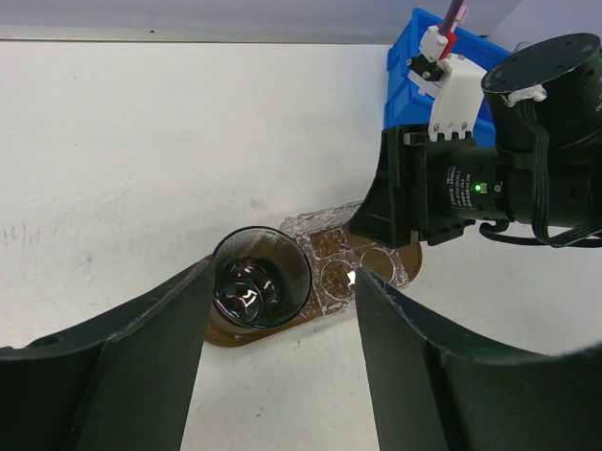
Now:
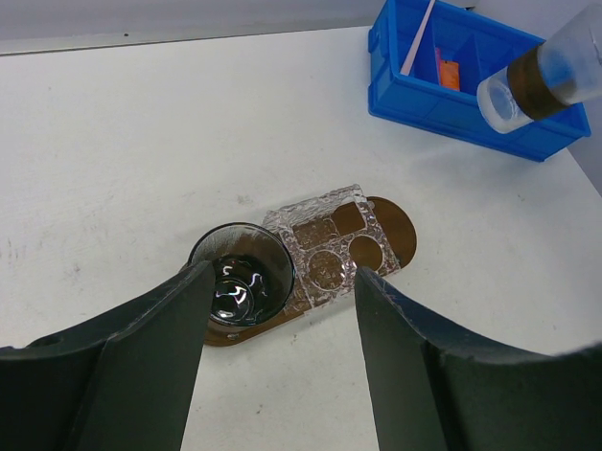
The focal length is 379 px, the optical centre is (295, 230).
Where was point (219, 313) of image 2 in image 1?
[232, 314]
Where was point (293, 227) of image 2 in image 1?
[310, 235]
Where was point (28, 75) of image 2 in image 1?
[55, 62]
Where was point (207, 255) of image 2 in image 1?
[226, 255]
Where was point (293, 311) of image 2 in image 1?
[300, 317]
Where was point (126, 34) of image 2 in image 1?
[152, 31]
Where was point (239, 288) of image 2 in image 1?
[250, 291]
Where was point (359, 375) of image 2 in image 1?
[359, 386]
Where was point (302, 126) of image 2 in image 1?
[318, 136]
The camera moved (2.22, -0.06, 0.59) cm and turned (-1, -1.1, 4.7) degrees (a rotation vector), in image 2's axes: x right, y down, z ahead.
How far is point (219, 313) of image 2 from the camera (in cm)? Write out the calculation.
Match in image 1: (232, 314)
Lens distortion: small
Without the rotation = (232, 314) rotated by (1, 1.1, -4.7) degrees = (246, 311)
Disparity in x = 246 - 219 = 27 px
Pixels from centre = 246 - 295 = -49 px
Depth = (focal length × move right - pixels from centre × move ahead) / disparity = (379 × 2.22 - (-49) × 0.59) / 27 = (841.38 - (-28.91)) / 27 = 870.29 / 27 = 32.2 cm
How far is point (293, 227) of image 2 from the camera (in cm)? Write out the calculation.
Match in image 1: (310, 235)
Lens distortion: small
Without the rotation = (310, 235) rotated by (1, 1.1, -4.7) degrees = (317, 227)
Disparity in x = 317 - 293 = 24 px
Pixels from centre = 317 - 295 = 22 px
Depth = (focal length × move right - pixels from centre × move ahead) / disparity = (379 × 2.22 - 22 × 0.59) / 24 = (841.38 - 12.98) / 24 = 828.4 / 24 = 34.5 cm
